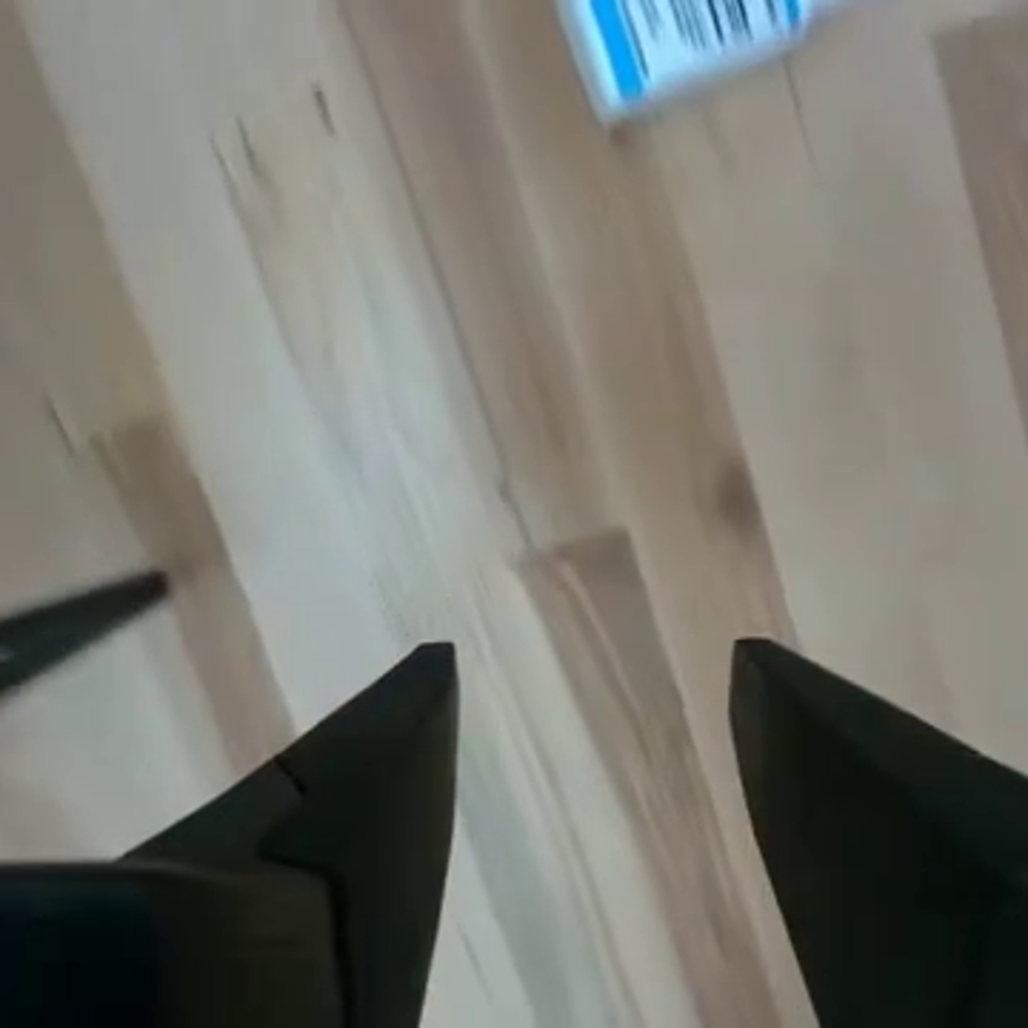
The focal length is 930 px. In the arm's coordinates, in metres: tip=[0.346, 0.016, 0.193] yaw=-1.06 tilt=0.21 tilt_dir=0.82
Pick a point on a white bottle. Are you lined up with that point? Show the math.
White bottle: pixel (655, 44)
Going straight down, the gripper lands at: (581, 495)
Error right in the image ≈ 0.019 m
Error up in the image ≈ 0.126 m
Image right, in the arm's axes = (cos(yaw), sin(yaw)) = (cos(-1.06), sin(-1.06)) = (0.489, -0.872)
Image up, in the arm's axes = (-sin(yaw), cos(yaw)) = (0.872, 0.489)
Move = error right × image right + error up × image up = 0.019 × (0.489, -0.872) + 0.126 × (0.872, 0.489) = (0.119, 0.045) m
New position = tip + move = (0.346, 0.016) + (0.119, 0.045) = (0.465, 0.061) m
Length of the move = √(0.119² + 0.045²) = 0.127 m
Lined up (within 0.02 m)? 0.127 ≥ 0.02, so no
